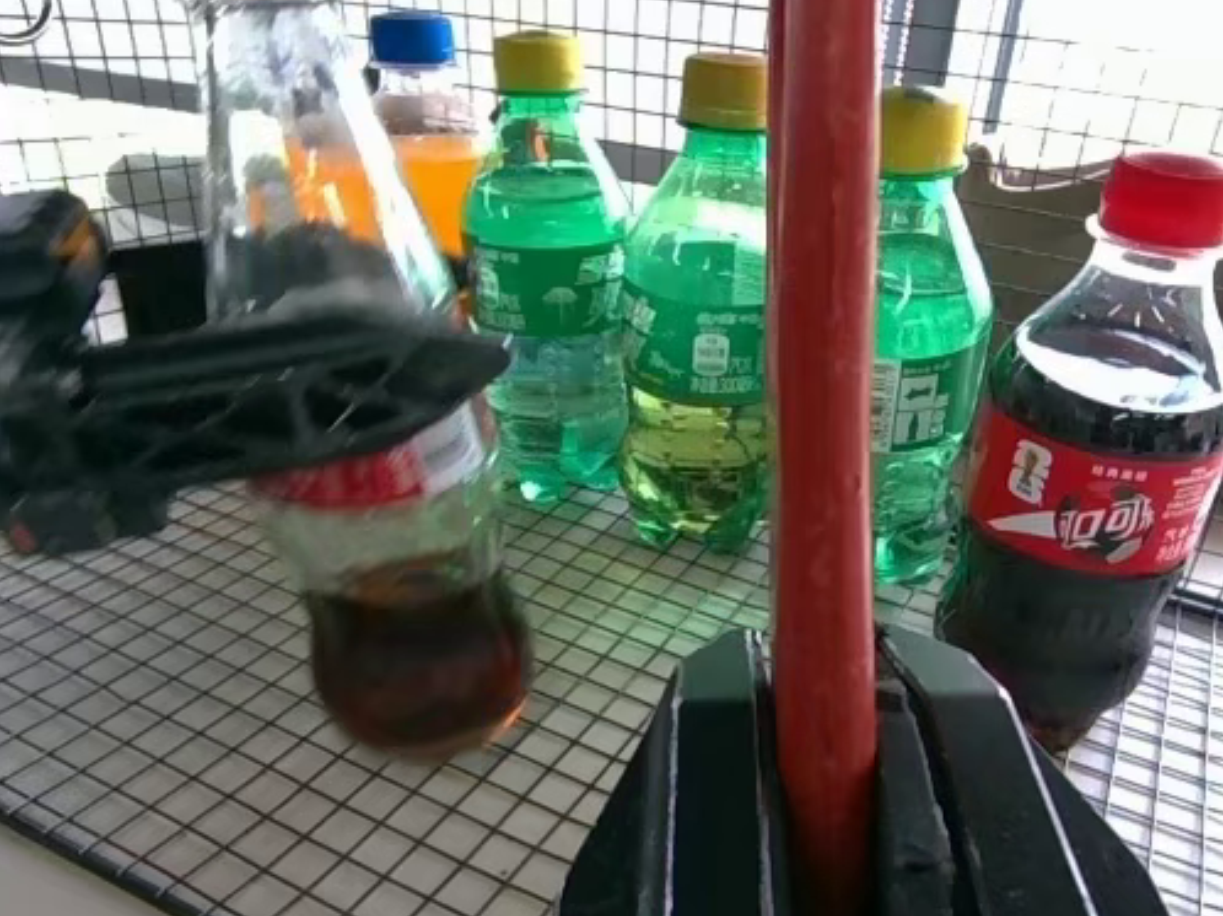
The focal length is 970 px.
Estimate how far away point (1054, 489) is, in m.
0.227
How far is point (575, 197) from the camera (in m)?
0.323
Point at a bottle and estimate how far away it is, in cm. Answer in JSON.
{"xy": [1106, 421], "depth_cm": 21.7}
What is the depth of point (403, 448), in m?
0.193
